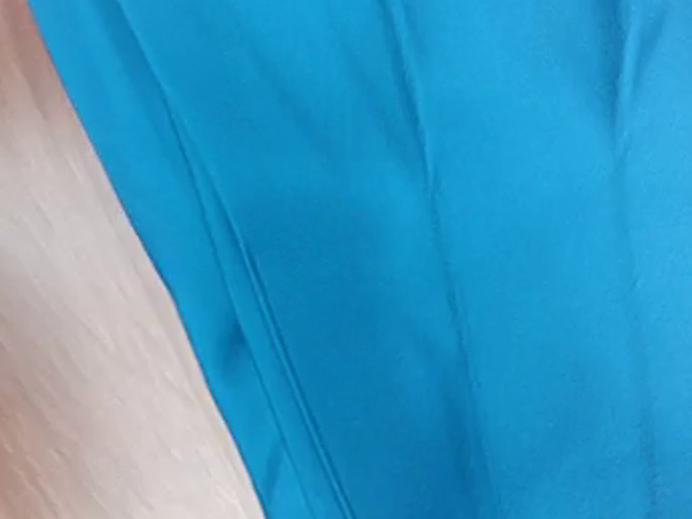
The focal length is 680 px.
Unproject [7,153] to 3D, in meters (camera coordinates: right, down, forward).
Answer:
(-0.124, -0.040, 0.229)

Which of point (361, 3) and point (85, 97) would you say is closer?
point (361, 3)

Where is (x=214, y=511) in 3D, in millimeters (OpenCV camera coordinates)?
(-41, 81, 207)

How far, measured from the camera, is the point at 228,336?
209 millimetres

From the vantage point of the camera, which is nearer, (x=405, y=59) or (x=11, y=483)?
(x=405, y=59)

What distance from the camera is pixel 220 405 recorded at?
20.8 centimetres

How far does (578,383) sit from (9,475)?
0.195 meters

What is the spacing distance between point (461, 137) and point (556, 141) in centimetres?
2.7

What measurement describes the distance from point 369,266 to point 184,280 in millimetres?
61

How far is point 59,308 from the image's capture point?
0.220 metres

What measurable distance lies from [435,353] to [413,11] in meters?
0.098

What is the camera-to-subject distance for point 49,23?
22.6 cm

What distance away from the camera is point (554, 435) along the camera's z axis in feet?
0.614

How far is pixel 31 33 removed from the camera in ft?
0.765

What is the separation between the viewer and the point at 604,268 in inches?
7.21

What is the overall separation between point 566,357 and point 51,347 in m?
0.167

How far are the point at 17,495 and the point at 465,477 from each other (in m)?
0.156

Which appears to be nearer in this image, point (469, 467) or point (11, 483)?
point (469, 467)

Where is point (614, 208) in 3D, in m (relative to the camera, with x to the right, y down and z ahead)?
(0.075, -0.015, 0.181)

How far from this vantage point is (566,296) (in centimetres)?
18.6

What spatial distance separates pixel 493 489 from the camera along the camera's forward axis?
190mm
